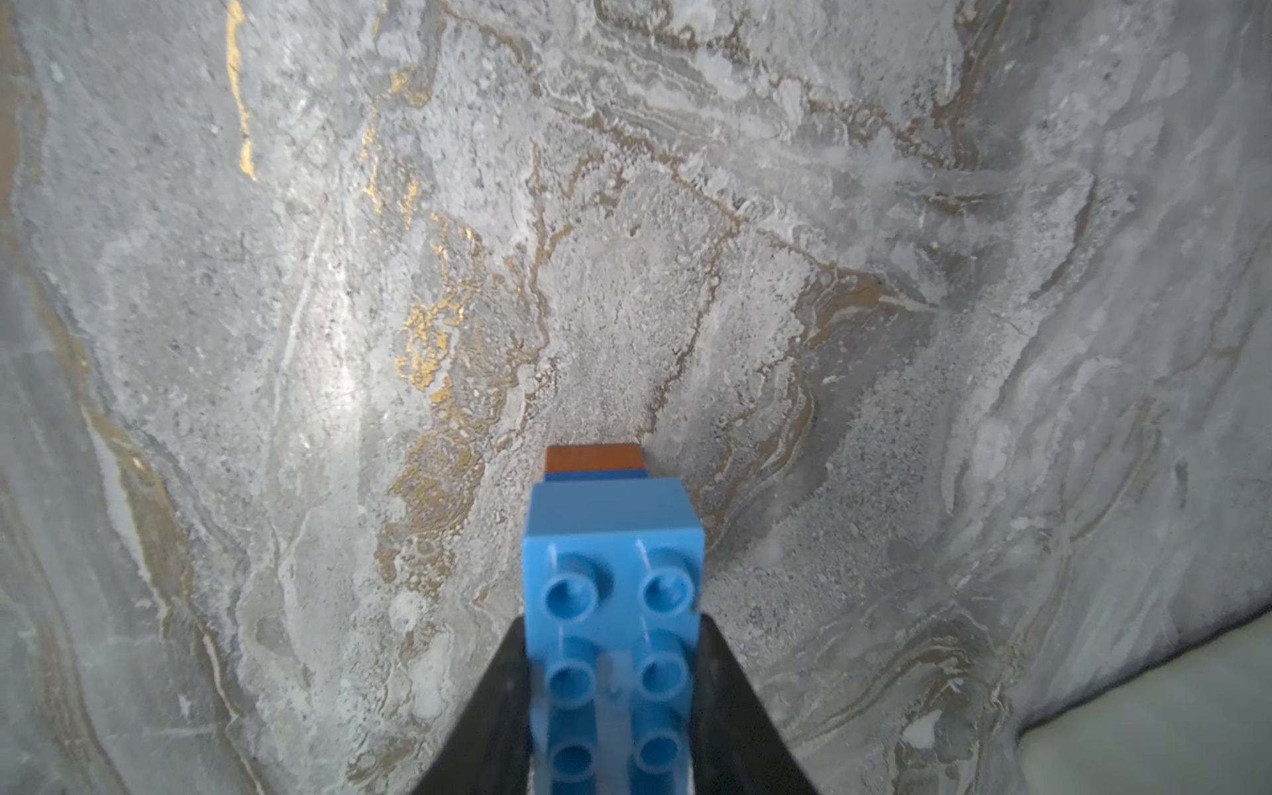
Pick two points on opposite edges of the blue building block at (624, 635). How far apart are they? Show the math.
Actual span ≈ 3.1 cm
Opposite edges: (526, 635), (697, 635)
Span in the image = 697 − 526 = 171 px
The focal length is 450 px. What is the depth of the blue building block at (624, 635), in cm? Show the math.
Depth = focal length × actual span ÷ span in the image = 450 × 3.1 ÷ 171 = 8.2 cm
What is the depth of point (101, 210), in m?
0.116
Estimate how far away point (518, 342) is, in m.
0.136
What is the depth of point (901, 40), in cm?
12.3
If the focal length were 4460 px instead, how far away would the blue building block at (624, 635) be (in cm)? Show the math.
Depth = focal length × actual span ÷ span in the image = 4460 × 3.1 ÷ 171 = 80.9 cm
